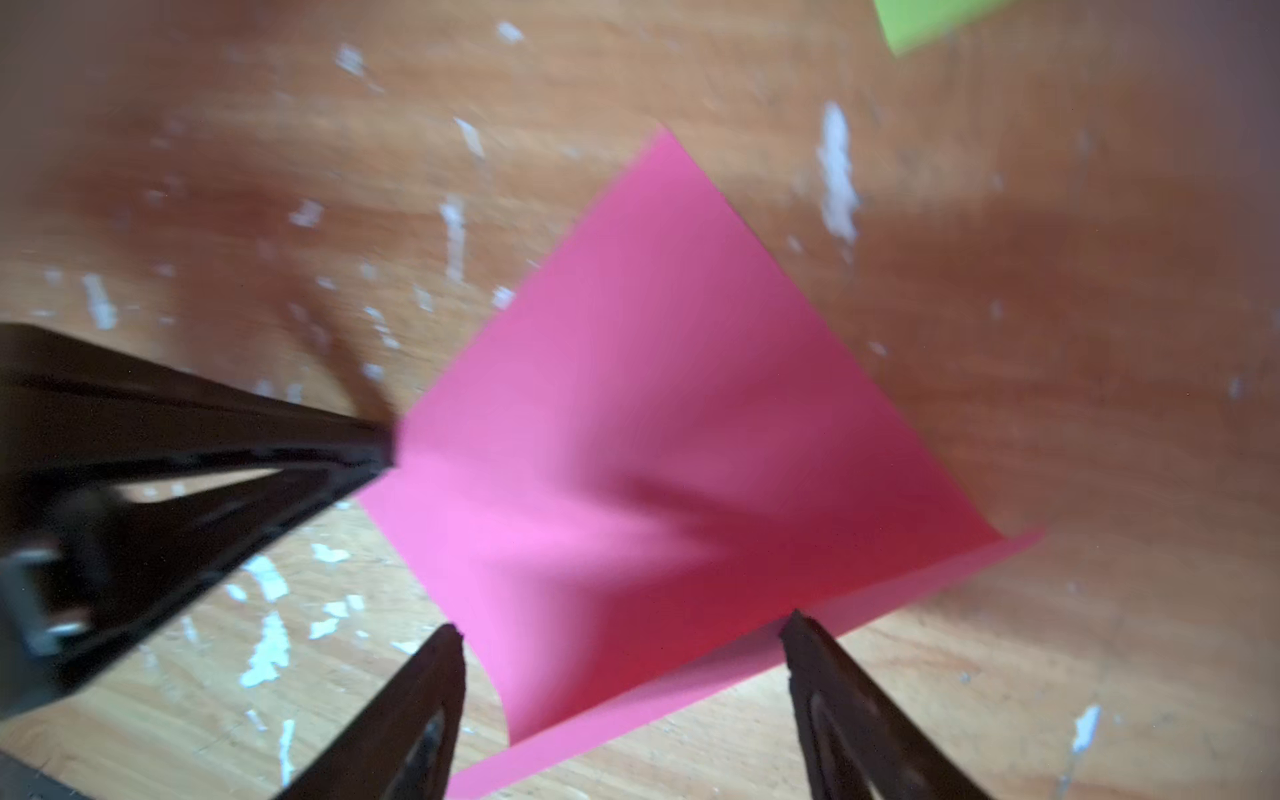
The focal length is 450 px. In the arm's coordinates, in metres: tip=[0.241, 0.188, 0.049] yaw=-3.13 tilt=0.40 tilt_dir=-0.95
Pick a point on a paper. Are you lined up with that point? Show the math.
Paper: at (664, 476)
Where the gripper would land: (658, 561)
Gap right in the image ≈ 0.001 m
Gap up in the image ≈ 0.024 m
Image right, in the arm's axes = (cos(yaw), sin(yaw)) = (cos(-3.13), sin(-3.13)) = (-1.000, -0.012)
Image up, in the arm's axes = (-sin(yaw), cos(yaw)) = (0.012, -1.000)
Move = gap right × image right + gap up × image up = 0.001 × (-1.000, -0.012) + 0.024 × (0.012, -1.000) = (-0.001, -0.024) m
Target = tip + move = (0.241, 0.188) + (-0.001, -0.024) = (0.240, 0.164) m
Length of the move = √((-0.001)² + (-0.024)²) = 0.024 m
Lined up (within 0.02 m)? 0.024 ≥ 0.02, so no
